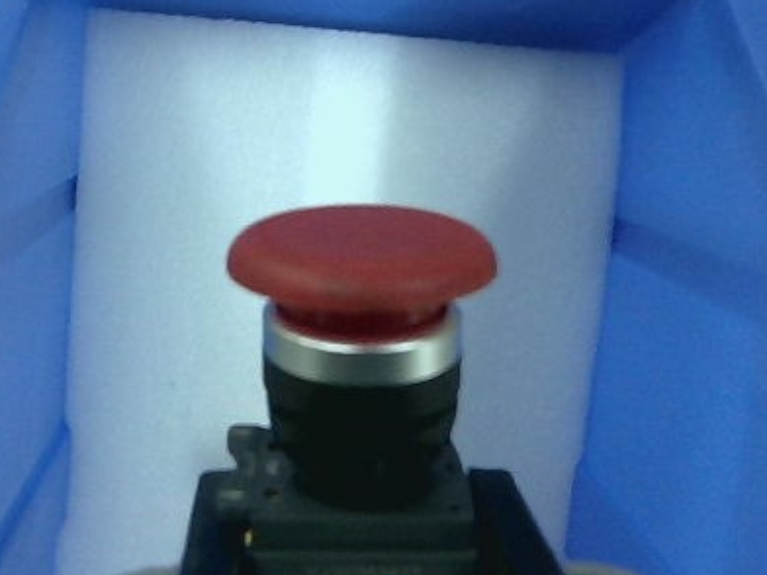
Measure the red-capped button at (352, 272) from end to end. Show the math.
Actual span ≈ 4.2 cm
Endpoints: (229, 272), (494, 272)
Apparent span = 494 - 229 = 265 px
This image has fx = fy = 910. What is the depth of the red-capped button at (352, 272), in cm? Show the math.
Distance from the camera = focal length · actual span / apparent span = 910 · 4.2 / 265 = 14.4 cm
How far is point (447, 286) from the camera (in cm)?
14.0
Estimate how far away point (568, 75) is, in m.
0.291
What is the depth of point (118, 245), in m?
0.291
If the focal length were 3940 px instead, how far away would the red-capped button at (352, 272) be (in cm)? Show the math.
Distance from the camera = focal length · actual span / apparent span = 3940 · 4.2 / 265 = 62.4 cm
